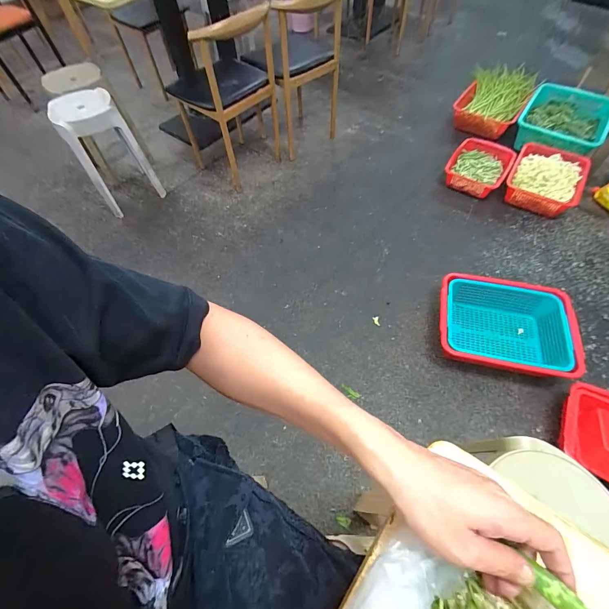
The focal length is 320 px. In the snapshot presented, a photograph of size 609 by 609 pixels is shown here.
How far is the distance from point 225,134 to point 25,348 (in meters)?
1.569

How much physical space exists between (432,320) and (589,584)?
1020mm

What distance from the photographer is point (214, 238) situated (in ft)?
5.043

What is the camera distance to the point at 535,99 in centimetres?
174.1

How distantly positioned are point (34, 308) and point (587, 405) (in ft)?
4.391

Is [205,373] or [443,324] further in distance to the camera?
[443,324]

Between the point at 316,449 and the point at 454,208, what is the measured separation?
1.256 meters

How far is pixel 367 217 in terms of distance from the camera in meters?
1.584

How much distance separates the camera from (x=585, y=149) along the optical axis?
64.61 inches

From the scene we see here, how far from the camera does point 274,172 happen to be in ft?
5.781

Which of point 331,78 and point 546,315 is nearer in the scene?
point 546,315

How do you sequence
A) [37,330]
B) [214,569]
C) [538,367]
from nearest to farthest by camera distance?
[37,330]
[214,569]
[538,367]

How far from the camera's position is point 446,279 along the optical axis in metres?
1.206

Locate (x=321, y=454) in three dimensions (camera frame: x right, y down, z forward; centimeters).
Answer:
(5.4, 47.3, 101.8)

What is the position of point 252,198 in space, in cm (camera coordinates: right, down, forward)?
(-27.2, -55.3, 168.1)

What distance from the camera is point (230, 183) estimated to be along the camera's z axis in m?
1.826

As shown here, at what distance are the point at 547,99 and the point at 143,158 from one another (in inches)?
84.82

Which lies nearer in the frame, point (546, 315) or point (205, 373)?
point (205, 373)

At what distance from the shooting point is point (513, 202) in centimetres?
150.1

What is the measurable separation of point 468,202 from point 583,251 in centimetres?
51.9

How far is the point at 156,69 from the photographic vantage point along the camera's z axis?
2.033 m

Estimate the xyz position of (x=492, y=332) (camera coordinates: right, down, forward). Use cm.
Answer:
(69.2, 10.2, 118.8)

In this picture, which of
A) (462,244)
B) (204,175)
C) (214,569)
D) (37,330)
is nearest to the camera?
(37,330)
